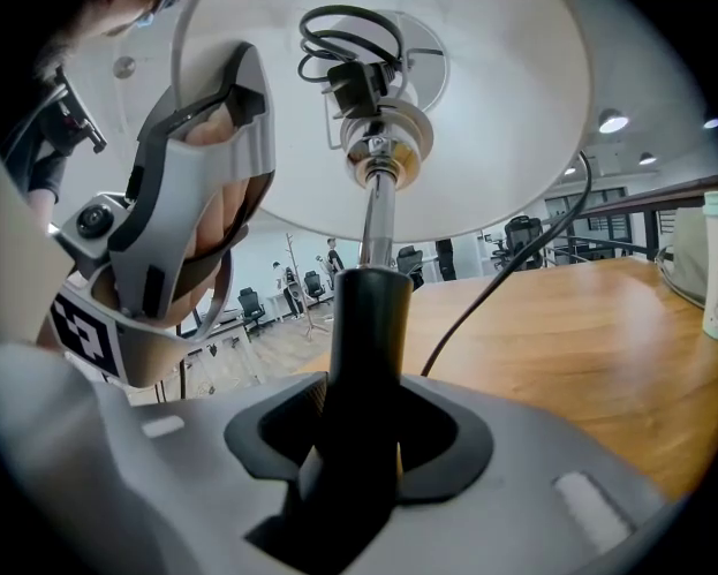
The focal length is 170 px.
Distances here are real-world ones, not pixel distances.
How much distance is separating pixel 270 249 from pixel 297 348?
11.013ft

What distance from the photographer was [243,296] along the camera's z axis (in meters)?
3.993

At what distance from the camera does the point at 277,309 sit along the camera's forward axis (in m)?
4.460

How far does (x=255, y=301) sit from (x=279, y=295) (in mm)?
659

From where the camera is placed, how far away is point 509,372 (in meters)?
0.179

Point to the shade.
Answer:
[474, 110]

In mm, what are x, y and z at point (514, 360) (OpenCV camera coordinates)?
(229, 107, 195)

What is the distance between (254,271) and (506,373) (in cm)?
517.7

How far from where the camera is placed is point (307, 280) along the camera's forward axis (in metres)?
5.018

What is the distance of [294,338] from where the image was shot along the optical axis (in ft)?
9.578

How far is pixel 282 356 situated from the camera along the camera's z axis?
225.6 cm

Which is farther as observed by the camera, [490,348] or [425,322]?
[425,322]

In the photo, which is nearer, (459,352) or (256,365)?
(459,352)

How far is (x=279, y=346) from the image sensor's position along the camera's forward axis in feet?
8.770

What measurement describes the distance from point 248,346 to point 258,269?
3.830m

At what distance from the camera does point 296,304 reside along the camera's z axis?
177.10 inches

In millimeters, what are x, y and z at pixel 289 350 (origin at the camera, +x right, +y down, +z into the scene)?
(-1026, 942, 2407)
